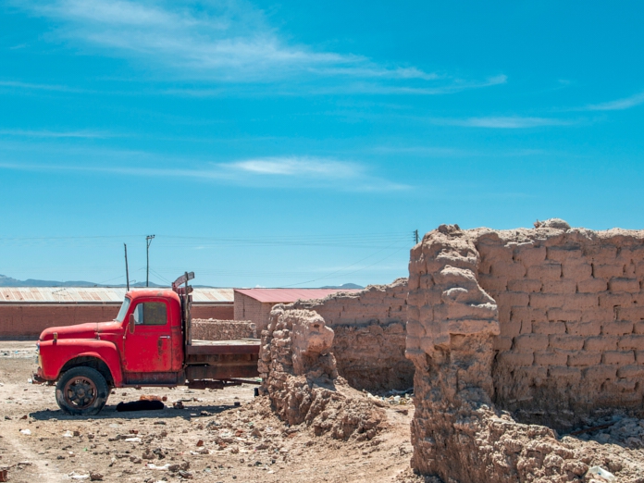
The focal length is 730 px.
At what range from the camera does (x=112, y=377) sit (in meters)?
12.9

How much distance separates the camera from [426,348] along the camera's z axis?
277 inches

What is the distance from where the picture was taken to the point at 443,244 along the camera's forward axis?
23.3 feet

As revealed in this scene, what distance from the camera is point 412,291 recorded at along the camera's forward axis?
764 cm

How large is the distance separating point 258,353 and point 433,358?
7385mm

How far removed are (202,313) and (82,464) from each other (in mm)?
26221

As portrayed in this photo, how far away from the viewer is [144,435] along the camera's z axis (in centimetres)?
1101

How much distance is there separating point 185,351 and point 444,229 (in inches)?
286

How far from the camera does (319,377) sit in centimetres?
1100

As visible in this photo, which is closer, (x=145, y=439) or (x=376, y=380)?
(x=145, y=439)

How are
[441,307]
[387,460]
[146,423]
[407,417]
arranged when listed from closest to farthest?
[441,307], [387,460], [407,417], [146,423]

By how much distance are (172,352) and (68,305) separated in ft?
78.2

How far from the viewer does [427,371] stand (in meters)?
7.16

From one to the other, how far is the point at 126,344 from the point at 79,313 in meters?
23.4

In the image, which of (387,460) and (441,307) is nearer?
(441,307)

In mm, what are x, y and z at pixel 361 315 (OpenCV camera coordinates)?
(723, 1361, 13484)

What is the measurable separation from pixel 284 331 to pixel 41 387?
27.2 feet

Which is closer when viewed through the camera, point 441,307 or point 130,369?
point 441,307

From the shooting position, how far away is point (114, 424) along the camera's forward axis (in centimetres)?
1195

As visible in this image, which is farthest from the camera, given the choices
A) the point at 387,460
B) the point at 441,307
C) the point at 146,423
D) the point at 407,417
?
the point at 146,423

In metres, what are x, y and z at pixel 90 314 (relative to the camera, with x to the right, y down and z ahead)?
(-11.05, 3.48, 34.65)

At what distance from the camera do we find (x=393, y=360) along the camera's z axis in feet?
43.9

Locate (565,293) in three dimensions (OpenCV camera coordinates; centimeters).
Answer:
(232, 50, 700)
